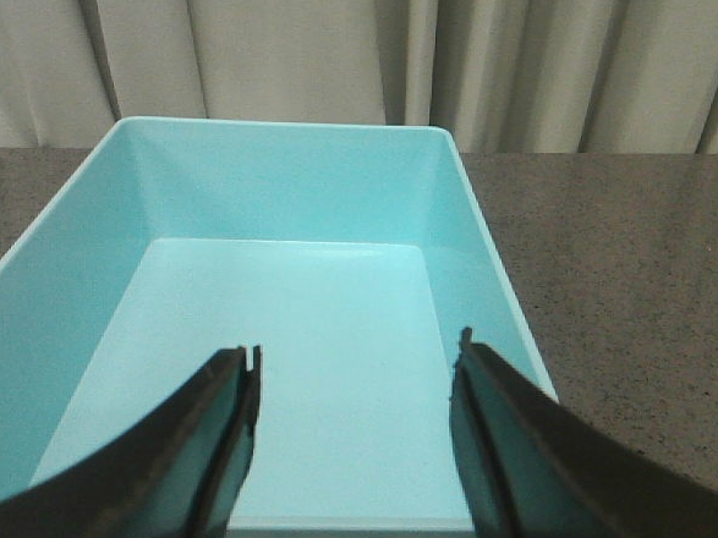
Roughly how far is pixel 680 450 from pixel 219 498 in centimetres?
31.4

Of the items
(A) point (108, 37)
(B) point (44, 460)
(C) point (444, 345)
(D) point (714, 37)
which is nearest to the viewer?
(B) point (44, 460)

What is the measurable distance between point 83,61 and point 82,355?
0.33 meters

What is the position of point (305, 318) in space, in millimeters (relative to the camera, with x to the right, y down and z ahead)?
(-36, 33, 404)

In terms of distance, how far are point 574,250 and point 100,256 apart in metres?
0.36

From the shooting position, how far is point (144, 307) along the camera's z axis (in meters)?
0.41

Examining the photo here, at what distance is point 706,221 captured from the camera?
542mm

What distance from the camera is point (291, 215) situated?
1.525 ft

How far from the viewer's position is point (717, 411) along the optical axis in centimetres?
35.8

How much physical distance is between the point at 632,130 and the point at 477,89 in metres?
0.18

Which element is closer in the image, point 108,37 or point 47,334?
point 47,334

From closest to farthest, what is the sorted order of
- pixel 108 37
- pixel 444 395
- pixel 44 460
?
pixel 44 460 → pixel 444 395 → pixel 108 37

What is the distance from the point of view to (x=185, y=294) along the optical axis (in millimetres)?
420

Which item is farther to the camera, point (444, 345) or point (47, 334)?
point (444, 345)

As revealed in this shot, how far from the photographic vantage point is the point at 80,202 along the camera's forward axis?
34.9 cm

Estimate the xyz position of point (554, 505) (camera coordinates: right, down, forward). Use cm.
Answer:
(2.4, 2.8, 7.5)

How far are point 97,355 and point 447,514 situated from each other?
224 millimetres

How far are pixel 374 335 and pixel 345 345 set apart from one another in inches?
0.84

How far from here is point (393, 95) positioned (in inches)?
24.78

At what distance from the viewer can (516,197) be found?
0.57 m

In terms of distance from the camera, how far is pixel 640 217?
544 mm

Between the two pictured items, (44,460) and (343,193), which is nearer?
(44,460)

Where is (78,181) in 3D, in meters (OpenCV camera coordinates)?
(-0.163, -0.051, 0.348)
